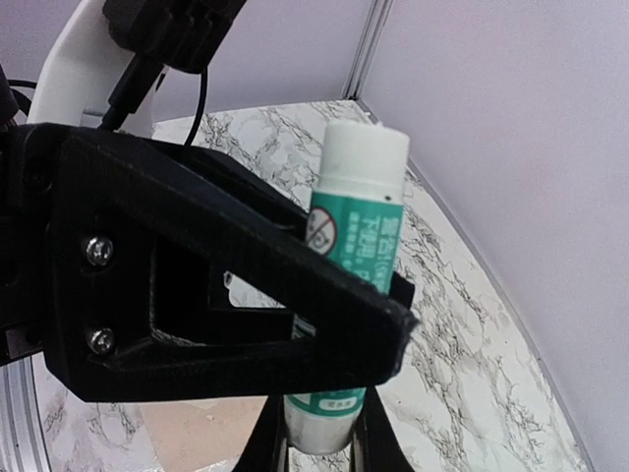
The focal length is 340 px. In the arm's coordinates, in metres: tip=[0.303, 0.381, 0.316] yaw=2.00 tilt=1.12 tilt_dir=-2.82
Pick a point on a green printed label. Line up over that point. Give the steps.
Green printed label: pixel (355, 231)
Spot straight below the gripper: (310, 405)
Error right in the image ≈ -0.003 m
Error up in the image ≈ 0.021 m
Image right, in the arm's axes = (cos(yaw), sin(yaw)) = (cos(2.00), sin(2.00)) = (-0.416, 0.909)
Image up, in the arm's axes = (-sin(yaw), cos(yaw)) = (-0.909, -0.416)
Move = error right × image right + error up × image up = -0.003 × (-0.416, 0.909) + 0.021 × (-0.909, -0.416) = (-0.018, -0.011) m
New position = tip + move = (0.303, 0.381) + (-0.018, -0.011) = (0.285, 0.370) m
Distance to move = √((-0.018)² + (-0.011)²) = 0.021 m
Lined up before moving (within 0.02 m)? 0.021 ≥ 0.02, so no
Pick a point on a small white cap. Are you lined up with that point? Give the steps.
Small white cap: pixel (366, 156)
Spot straight below the gripper: (310, 405)
Error right in the image ≈ -0.003 m
Error up in the image ≈ 0.032 m
Image right, in the arm's axes = (cos(yaw), sin(yaw)) = (cos(2.00), sin(2.00)) = (-0.416, 0.909)
Image up, in the arm's axes = (-sin(yaw), cos(yaw)) = (-0.909, -0.416)
Move = error right × image right + error up × image up = -0.003 × (-0.416, 0.909) + 0.032 × (-0.909, -0.416) = (-0.028, -0.016) m
New position = tip + move = (0.303, 0.381) + (-0.028, -0.016) = (0.275, 0.365) m
Distance to move = √((-0.028)² + (-0.016)²) = 0.032 m
Lined up (within 0.02 m)? 0.032 ≥ 0.02, so no
